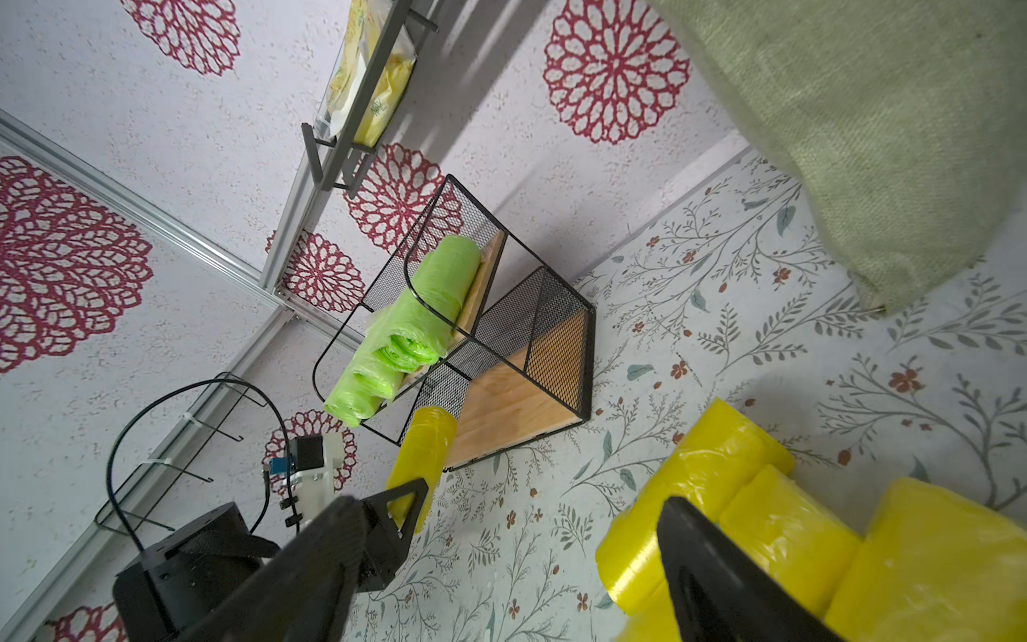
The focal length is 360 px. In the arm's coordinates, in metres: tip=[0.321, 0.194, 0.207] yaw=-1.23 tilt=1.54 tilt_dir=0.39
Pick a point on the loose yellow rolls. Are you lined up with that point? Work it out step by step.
Loose yellow rolls: pixel (721, 461)
Where the gripper would land if lowered straight down: below the picture
Offset right in the picture ≈ 0.010 m
Offset up in the picture ≈ 0.089 m
Picture right, in the arm's axes = (cos(yaw), sin(yaw)) = (cos(-1.23), sin(-1.23)) = (0.334, -0.942)
Picture up, in the arm's axes = (-sin(yaw), cos(yaw)) = (0.942, 0.334)
Move = offset right * picture right + offset up * picture up = 0.010 * (0.334, -0.942) + 0.089 * (0.942, 0.334) = (0.087, 0.020) m
Target = tip + move = (0.321, 0.194) + (0.087, 0.020) = (0.408, 0.214) m
Distance to move = sqrt(0.087^2 + 0.020^2) = 0.089 m
Lined up (within 0.02 m)? 0.089 >= 0.02, so no
